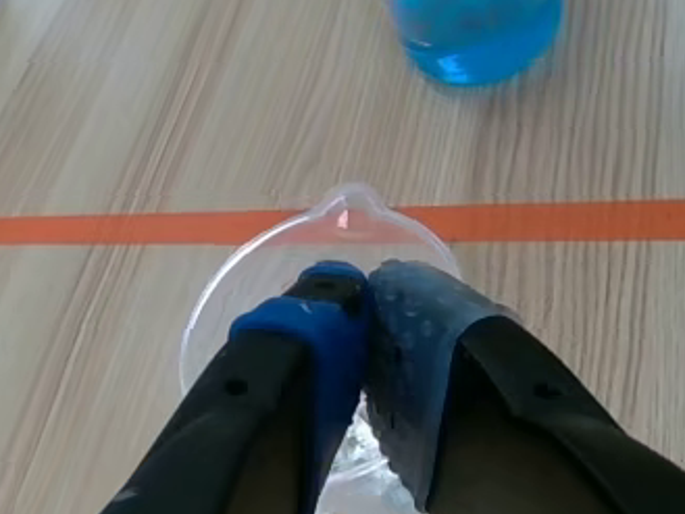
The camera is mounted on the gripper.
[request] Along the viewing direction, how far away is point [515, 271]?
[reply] 13.2 inches, roughly.
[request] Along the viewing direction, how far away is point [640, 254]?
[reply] 12.6 inches, roughly.
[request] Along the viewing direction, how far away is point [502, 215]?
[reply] 13.9 inches, roughly.
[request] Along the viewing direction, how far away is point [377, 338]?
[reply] 4.7 inches, roughly.
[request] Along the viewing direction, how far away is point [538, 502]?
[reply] 3.2 inches, roughly.
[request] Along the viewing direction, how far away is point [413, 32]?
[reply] 14.7 inches, roughly.
